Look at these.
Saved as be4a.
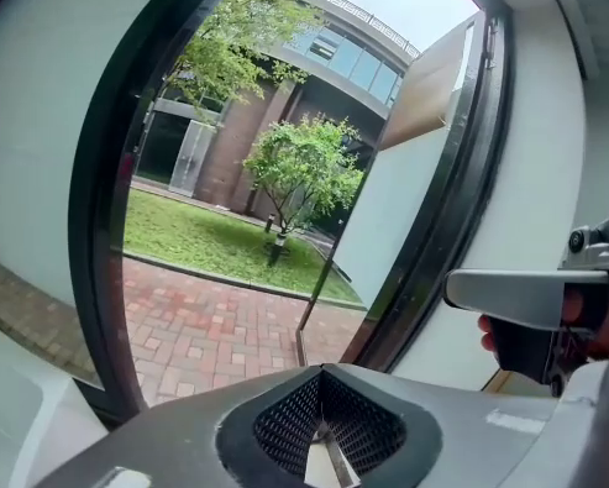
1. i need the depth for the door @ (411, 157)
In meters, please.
0.75
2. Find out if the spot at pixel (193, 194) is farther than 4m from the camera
Yes.
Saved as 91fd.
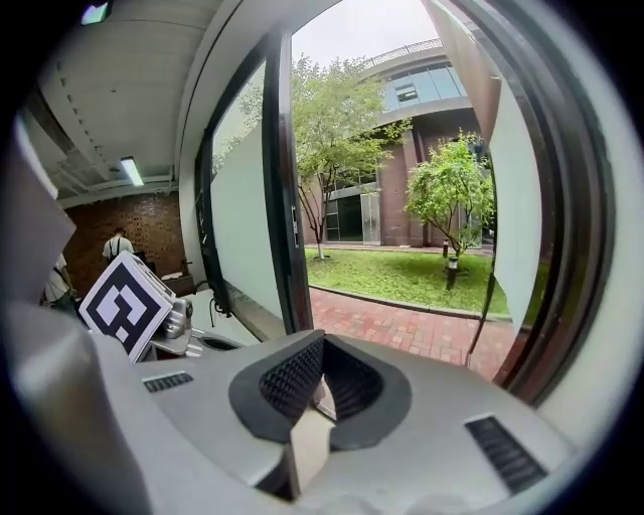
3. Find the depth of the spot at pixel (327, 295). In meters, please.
2.49
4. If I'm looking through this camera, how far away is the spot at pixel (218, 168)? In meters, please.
1.18
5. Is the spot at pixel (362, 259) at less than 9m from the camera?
Yes.
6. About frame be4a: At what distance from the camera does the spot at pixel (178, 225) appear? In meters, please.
2.96
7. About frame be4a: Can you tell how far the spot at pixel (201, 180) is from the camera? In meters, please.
5.92
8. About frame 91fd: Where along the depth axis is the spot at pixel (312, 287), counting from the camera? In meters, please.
2.87
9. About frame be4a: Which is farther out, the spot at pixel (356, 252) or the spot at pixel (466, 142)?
spot at pixel (356, 252)
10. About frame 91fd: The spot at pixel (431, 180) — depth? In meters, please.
2.51
